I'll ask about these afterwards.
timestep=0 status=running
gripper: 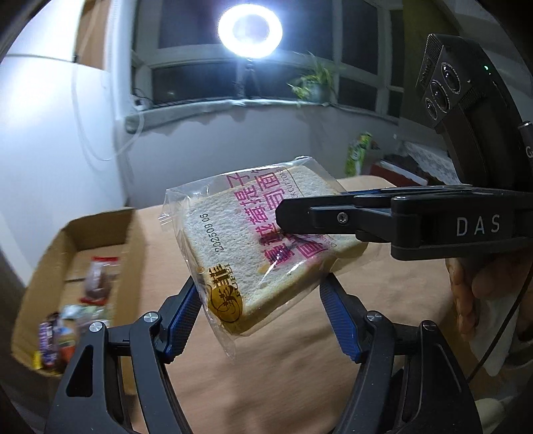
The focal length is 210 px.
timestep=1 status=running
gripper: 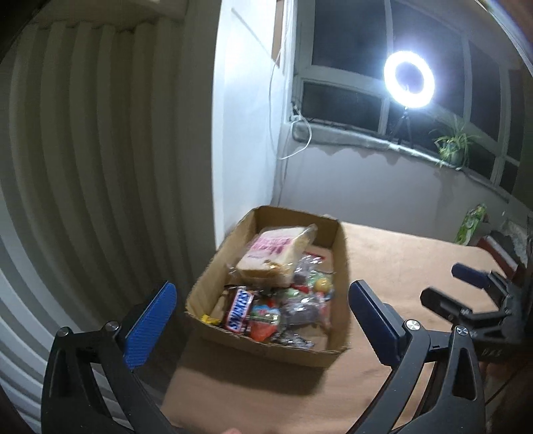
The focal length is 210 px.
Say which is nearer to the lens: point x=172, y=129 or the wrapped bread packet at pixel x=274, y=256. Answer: Point x=172, y=129
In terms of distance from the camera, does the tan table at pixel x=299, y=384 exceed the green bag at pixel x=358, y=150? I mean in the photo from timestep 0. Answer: No
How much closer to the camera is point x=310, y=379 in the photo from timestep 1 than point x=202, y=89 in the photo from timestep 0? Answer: 1.066 m
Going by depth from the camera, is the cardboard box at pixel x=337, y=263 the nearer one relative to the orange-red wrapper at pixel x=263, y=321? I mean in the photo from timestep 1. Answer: No
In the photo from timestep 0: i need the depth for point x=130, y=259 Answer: Around 0.204 m
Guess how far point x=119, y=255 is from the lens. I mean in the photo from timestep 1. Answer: Around 0.245 m
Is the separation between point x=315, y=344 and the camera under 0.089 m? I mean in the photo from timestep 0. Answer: No
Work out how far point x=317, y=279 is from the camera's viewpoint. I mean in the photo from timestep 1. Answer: Around 0.275 m
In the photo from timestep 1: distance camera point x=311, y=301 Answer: Around 0.231 m
